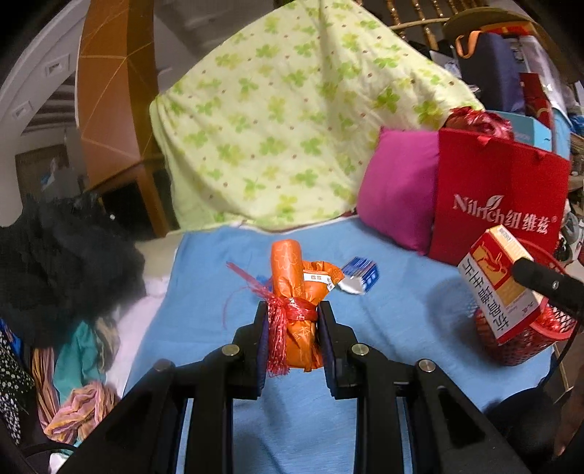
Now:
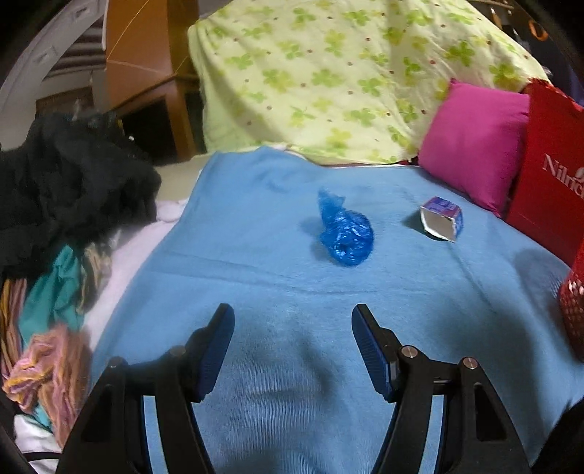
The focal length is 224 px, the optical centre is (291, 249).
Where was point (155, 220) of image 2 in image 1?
[146, 295]
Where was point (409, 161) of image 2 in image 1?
[352, 211]
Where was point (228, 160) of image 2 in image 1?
[196, 241]
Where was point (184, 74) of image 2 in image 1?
[151, 155]
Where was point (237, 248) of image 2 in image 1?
[210, 319]
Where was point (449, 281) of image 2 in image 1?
[355, 326]
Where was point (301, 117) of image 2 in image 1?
[253, 190]
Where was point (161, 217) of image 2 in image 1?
[150, 293]
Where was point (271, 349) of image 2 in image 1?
hidden
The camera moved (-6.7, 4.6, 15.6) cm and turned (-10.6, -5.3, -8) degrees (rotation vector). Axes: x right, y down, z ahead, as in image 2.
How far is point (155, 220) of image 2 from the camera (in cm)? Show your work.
In image 1: (146, 295)
Lens distortion: too large to triangulate
Estimated depth: about 52.1 cm
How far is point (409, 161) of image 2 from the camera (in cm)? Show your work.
In image 1: (352, 211)
Lens distortion: too large to triangulate
Estimated depth: about 73.7 cm
